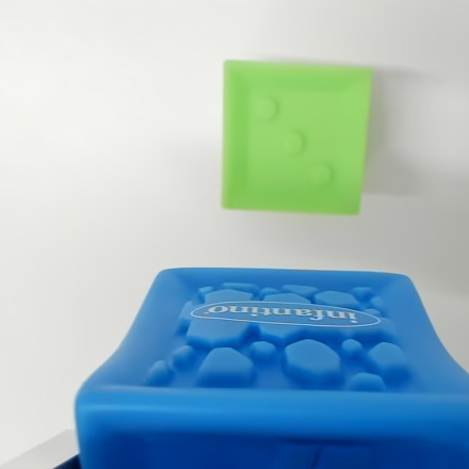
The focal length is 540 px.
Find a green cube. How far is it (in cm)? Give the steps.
Location: (295, 138)
Opposite edges: (290, 211), (298, 63)
Span in pixels = √((298 - 290)² + (211 - 63)²) = 148 px
Real span ≈ 5.4 cm
Depth = focal length × real span / span in pixels = 540 × 5.4 / 148 = 19.7 cm
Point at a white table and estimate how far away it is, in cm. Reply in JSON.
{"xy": [46, 160], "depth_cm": 25.4}
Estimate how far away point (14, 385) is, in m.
0.287
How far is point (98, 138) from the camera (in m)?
0.251
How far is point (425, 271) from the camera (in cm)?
26.8
